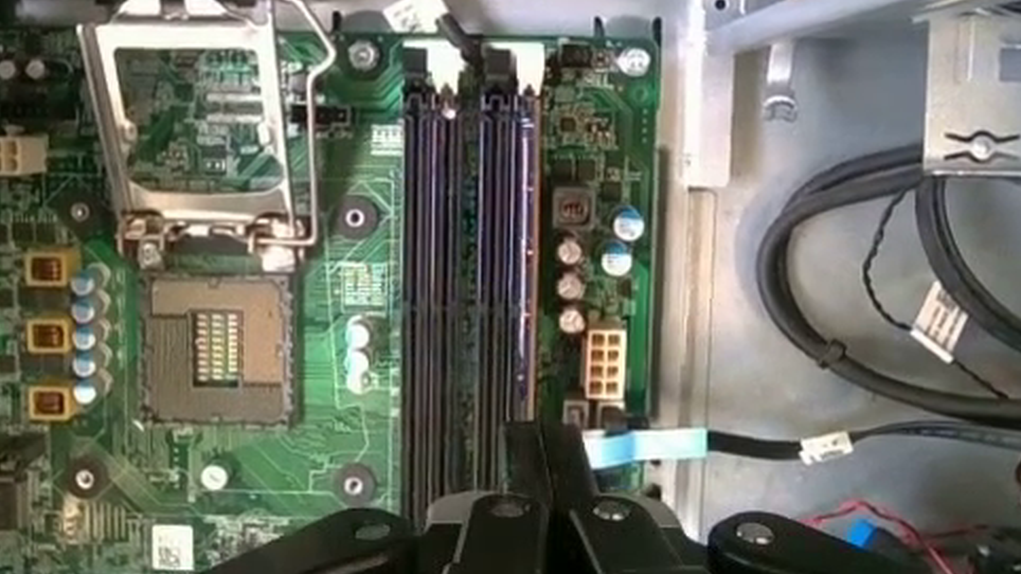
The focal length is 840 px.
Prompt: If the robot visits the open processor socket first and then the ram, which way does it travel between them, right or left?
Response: right

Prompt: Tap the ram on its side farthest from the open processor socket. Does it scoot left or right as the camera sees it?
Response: left

